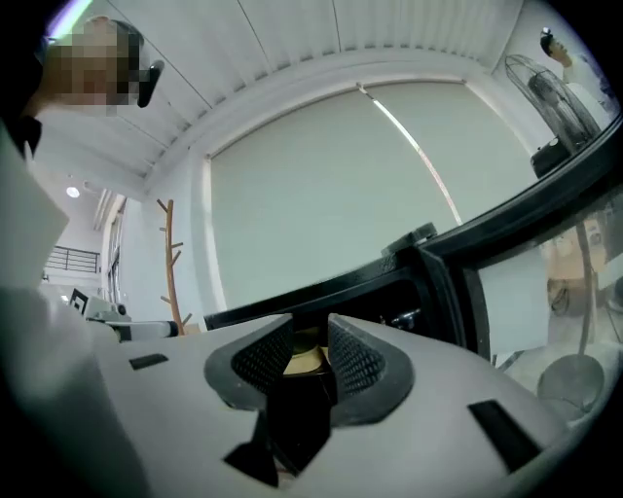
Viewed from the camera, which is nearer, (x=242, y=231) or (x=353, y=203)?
(x=353, y=203)

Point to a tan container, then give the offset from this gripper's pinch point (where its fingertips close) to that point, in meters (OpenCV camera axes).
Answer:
(304,358), offset (-0.009, 0.173, 0.145)

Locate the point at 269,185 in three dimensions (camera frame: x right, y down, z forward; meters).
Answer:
(-0.324, -0.451, 1.035)

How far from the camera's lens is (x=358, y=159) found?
917mm

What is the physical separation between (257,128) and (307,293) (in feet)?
5.385

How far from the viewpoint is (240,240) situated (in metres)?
1.028

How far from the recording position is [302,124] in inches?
41.64

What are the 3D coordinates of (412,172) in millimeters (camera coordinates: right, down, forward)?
(680, -496, 829)

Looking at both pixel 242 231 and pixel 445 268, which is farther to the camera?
pixel 242 231

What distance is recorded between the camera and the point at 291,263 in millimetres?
921

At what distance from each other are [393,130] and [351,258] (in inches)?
41.26

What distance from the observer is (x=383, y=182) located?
86.5 centimetres

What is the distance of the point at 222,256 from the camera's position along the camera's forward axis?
1049 millimetres

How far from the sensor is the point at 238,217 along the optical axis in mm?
1062

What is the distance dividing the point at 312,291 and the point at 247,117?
169.4cm

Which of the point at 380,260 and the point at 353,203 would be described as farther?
the point at 353,203

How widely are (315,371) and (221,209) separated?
4.252ft

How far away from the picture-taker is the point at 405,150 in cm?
85.2
